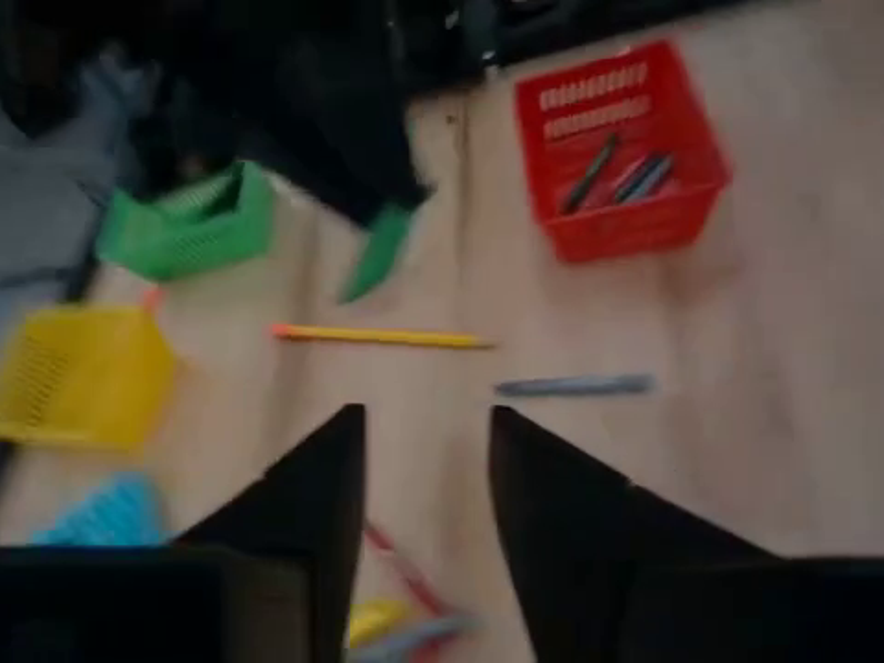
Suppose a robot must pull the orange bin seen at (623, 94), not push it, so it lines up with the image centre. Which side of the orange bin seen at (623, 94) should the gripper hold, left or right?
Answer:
left
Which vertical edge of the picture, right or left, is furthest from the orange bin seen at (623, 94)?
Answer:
left
